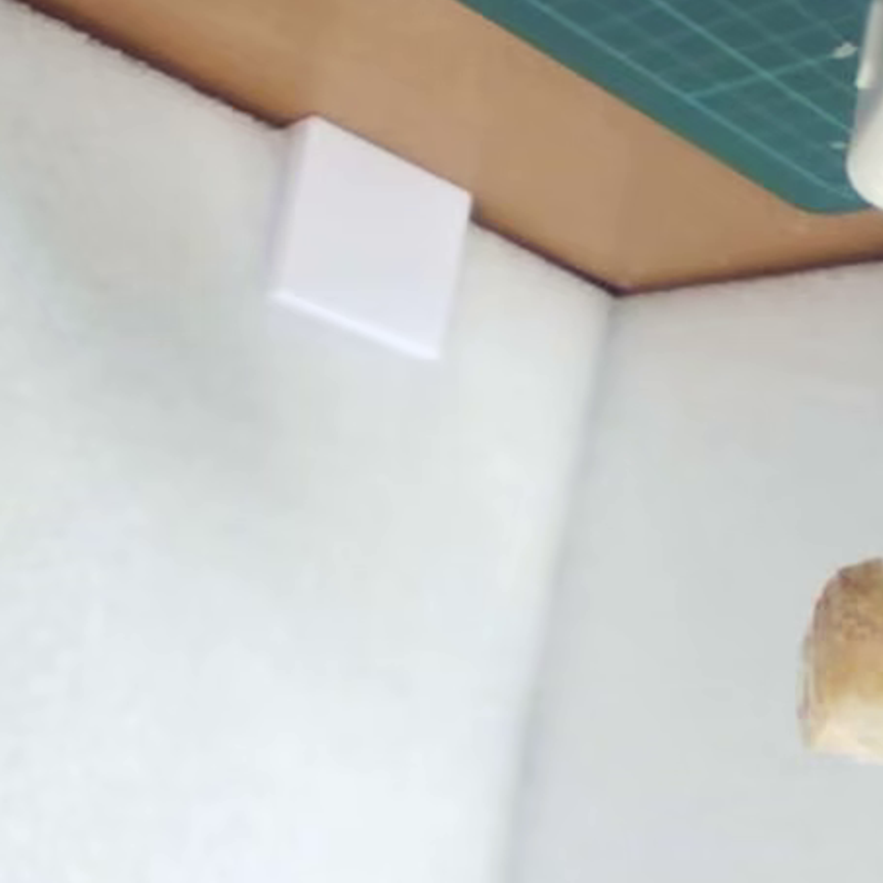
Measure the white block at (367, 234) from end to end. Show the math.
Actual size ≈ 7.4 cm
Opposite edges: (344, 329), (387, 153)
Size in the image = sqrt((387 - 344)^2 + (329 - 153)^2) = 181 px
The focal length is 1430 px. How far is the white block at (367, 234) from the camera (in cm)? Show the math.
Distance from the camera = focal length * actual size / size in the image = 1430 * 7.4 / 181 = 58.5 cm
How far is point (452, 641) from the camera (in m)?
0.614
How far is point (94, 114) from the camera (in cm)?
52.8
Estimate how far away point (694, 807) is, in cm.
55.6
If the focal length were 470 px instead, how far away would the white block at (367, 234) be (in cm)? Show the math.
Distance from the camera = focal length * actual size / size in the image = 470 * 7.4 / 181 = 19.2 cm
